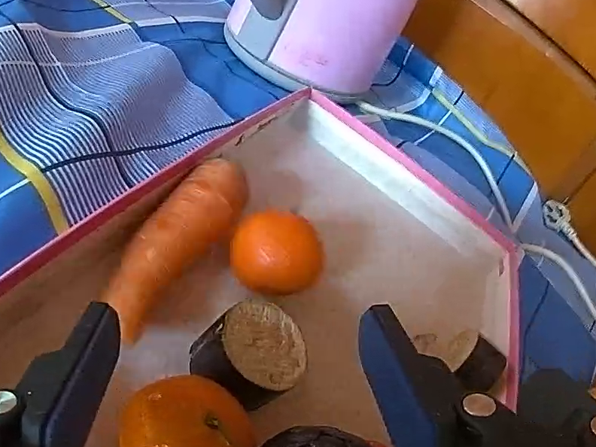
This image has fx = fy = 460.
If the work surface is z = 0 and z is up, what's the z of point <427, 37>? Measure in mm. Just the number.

66

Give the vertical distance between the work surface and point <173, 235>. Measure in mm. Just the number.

23

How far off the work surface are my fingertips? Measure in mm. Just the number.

43

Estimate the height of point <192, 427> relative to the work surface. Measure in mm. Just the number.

32

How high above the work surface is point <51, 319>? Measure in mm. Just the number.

0

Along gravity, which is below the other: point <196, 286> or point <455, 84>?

point <196, 286>

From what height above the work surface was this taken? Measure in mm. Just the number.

145

